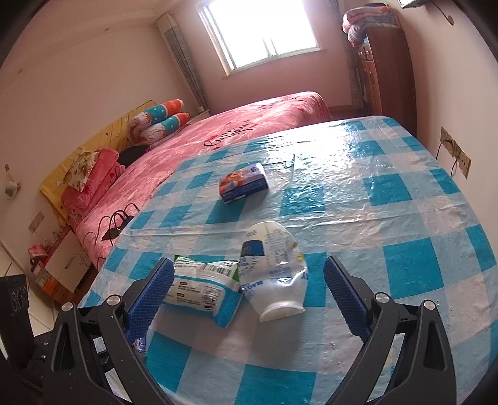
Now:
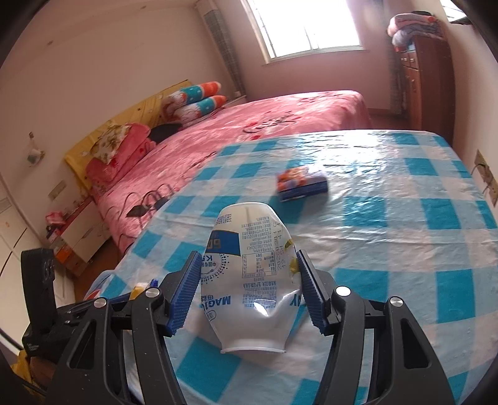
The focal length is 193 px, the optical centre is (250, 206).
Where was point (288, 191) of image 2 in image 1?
[228, 193]
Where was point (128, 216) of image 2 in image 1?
[103, 239]
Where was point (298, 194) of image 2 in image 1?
[238, 194]
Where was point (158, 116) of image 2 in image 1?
[126, 139]
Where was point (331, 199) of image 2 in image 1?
[271, 194]
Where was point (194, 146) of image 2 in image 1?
[160, 166]
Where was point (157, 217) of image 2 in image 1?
[124, 234]
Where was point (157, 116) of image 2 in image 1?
[124, 139]
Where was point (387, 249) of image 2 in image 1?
[324, 231]
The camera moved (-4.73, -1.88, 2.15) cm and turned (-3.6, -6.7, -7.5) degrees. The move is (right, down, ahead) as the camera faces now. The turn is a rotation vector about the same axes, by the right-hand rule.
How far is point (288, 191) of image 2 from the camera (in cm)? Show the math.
Same point in image 1: (228, 193)
Lens distortion: small
Without the rotation = (228, 193) rotated by (3.6, 6.7, 7.5) degrees = (253, 180)
Shift in x = 253 - 288 = -35 px
Pixels from centre = 253 - 250 = 3 px
Depth = (focal length × move right - pixels from centre × move ahead) / shift = (193 × (-4.73) - 3 × 2.15) / (-35) = (-912.89 - 6.45) / (-35) = -919.34 / (-35) = 26.3 cm
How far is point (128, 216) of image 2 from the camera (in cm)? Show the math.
Same point in image 1: (103, 239)
Lens distortion: too large to triangulate
Estimated depth ≈ 69.2 cm
